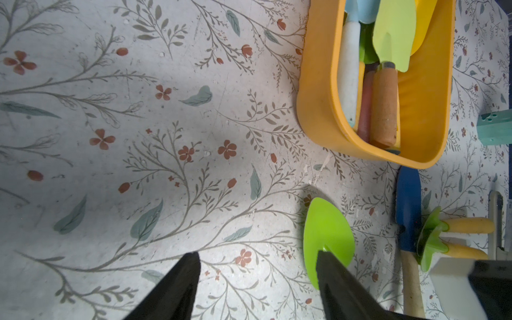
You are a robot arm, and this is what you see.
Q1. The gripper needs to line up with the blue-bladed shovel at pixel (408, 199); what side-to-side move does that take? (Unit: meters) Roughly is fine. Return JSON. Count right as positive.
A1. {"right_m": 0.22}

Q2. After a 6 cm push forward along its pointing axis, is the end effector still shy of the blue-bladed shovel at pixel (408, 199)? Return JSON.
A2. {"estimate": true}

